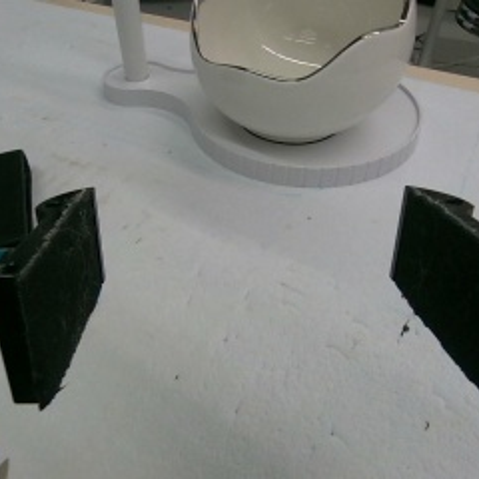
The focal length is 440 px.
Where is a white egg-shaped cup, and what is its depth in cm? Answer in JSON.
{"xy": [300, 62], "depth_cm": 31.7}
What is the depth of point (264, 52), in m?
0.315
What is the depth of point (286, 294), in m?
0.215
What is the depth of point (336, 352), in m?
0.191
